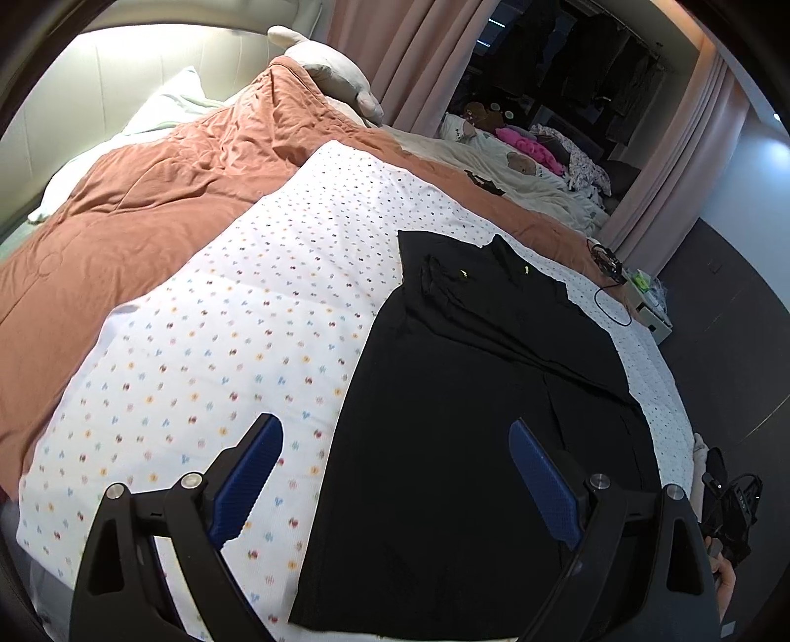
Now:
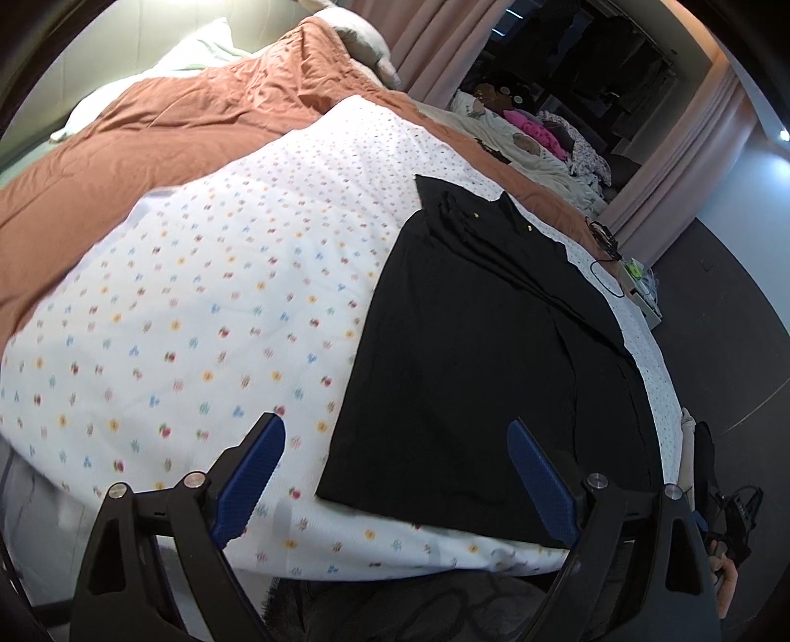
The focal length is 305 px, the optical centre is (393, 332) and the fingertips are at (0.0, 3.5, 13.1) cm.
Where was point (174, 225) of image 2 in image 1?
[139, 352]
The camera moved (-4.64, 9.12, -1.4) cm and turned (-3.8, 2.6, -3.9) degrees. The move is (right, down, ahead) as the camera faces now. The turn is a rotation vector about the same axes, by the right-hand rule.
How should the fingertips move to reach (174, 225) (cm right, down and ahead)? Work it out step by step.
Match in image 1: (139, 352)
Lens distortion: too large to triangulate
Depth ~ 21.9 cm
Right of the camera ~ -20.7 cm
Down from the camera ~ -10.1 cm
Offset = (right, down, depth) - fingertips = (-20.7, -10.1, 21.9) - (0.0, 3.5, 13.1) = (-20.7, -13.6, 8.8) cm
Between the fingers? no
